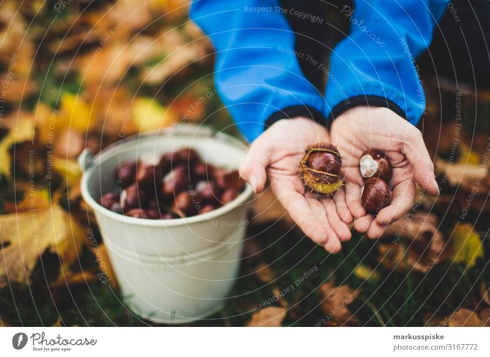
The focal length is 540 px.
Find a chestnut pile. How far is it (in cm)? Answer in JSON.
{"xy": [171, 187], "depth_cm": 61.5}
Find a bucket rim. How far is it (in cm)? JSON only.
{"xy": [169, 221], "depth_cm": 54.3}
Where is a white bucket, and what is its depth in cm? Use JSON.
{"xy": [170, 246], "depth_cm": 56.6}
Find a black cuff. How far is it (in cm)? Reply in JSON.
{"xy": [365, 102], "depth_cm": 57.8}
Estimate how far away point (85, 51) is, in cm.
80.7
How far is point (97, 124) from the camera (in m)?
0.788
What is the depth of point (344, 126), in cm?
58.9
